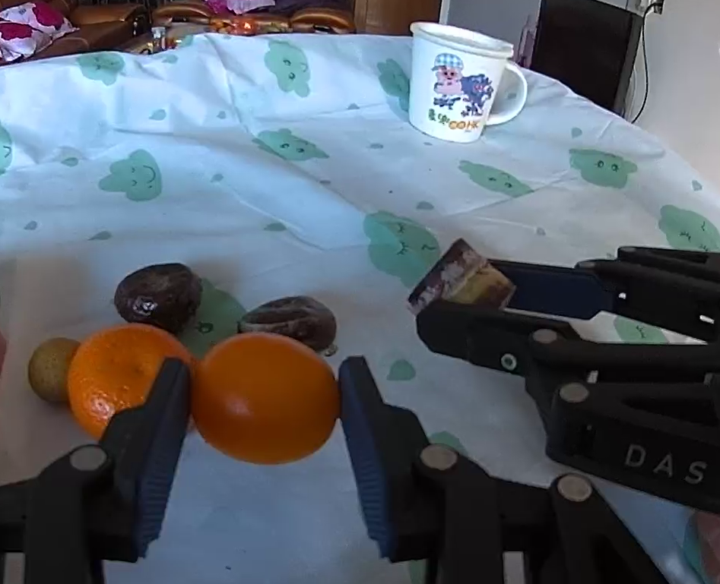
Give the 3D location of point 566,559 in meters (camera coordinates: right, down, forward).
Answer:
(0.035, 0.042, 0.059)

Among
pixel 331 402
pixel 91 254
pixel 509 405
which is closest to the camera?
pixel 331 402

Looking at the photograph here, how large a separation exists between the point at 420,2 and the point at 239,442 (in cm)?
458.9

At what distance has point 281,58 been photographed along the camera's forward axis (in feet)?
1.311

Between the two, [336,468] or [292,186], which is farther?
[292,186]

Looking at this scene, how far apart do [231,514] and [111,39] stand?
3.267 m

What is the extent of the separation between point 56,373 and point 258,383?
0.304 ft

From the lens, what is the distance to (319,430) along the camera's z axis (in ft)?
0.369

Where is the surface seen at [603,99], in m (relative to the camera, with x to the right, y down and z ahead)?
(0.920, -0.656, 1.421)

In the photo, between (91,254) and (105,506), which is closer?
(105,506)

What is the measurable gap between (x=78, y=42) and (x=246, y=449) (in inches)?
118.44

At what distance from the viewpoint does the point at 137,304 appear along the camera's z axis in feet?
0.574

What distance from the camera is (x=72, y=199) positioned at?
255 mm

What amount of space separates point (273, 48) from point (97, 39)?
2768 millimetres

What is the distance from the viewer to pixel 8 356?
160mm

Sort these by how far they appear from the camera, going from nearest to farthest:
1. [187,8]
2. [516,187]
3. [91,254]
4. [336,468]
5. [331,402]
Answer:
[331,402] < [336,468] < [91,254] < [516,187] < [187,8]

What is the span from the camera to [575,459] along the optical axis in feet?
0.307

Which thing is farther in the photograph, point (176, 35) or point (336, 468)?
point (176, 35)

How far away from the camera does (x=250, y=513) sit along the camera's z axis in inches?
5.55

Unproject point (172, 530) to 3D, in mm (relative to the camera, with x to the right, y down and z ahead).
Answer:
(-57, 80, 129)

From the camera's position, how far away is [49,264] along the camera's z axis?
20.6 centimetres

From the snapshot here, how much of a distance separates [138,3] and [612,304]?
401.8 centimetres

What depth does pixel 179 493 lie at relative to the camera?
5.52 inches
